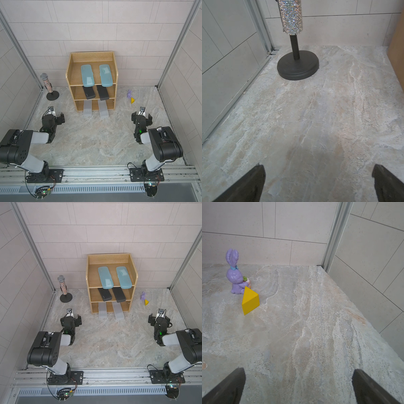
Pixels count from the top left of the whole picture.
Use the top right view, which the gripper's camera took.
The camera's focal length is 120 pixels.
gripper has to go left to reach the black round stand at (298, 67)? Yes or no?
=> yes
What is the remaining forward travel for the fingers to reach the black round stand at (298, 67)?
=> Roughly 23.3 cm.
